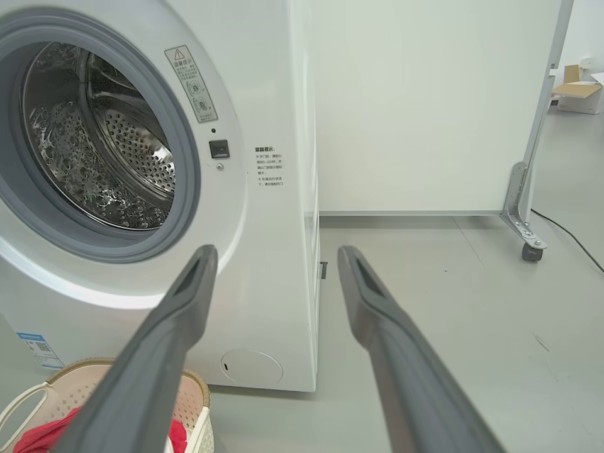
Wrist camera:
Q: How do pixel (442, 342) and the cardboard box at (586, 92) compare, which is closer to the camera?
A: pixel (442, 342)
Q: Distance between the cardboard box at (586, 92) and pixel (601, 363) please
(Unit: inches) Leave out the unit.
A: 103.3
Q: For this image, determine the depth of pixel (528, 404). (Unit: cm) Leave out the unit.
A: 56.7
